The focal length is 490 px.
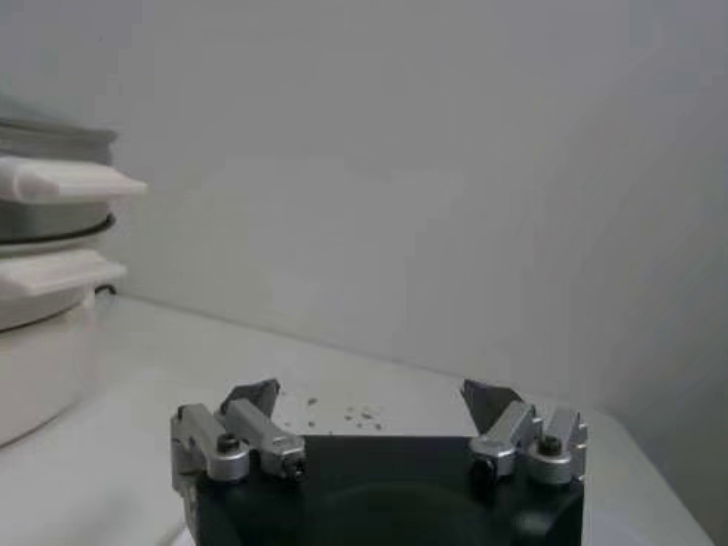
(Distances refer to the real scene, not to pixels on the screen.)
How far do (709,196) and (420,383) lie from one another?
1.220ft

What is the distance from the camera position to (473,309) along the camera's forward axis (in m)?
0.589

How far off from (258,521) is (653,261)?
0.554 metres

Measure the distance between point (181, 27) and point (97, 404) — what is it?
1.478 ft

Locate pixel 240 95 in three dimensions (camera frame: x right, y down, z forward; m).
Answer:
(-0.150, -0.216, 0.588)

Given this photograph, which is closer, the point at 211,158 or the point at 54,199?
the point at 54,199

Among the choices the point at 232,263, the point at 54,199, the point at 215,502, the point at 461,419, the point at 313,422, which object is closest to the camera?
the point at 215,502

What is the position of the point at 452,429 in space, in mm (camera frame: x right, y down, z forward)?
(87, 154, 480)

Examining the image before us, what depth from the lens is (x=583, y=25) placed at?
1.683ft

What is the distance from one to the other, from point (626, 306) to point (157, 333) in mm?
546

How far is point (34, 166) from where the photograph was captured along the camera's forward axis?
268mm

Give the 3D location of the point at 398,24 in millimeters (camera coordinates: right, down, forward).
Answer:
(38, -277, 542)

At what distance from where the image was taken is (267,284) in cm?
62.5

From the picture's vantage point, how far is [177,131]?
1.998 ft

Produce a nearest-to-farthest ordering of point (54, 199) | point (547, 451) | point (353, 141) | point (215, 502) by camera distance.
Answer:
point (215, 502) < point (547, 451) < point (54, 199) < point (353, 141)

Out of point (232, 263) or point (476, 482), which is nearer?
point (476, 482)

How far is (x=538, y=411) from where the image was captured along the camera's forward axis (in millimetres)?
552

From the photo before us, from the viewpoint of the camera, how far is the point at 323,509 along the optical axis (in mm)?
130

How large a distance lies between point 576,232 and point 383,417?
300mm

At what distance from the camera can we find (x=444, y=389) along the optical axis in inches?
22.22

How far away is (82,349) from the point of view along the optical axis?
382 millimetres

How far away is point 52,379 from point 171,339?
20.7cm

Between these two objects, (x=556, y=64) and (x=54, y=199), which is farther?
(x=556, y=64)
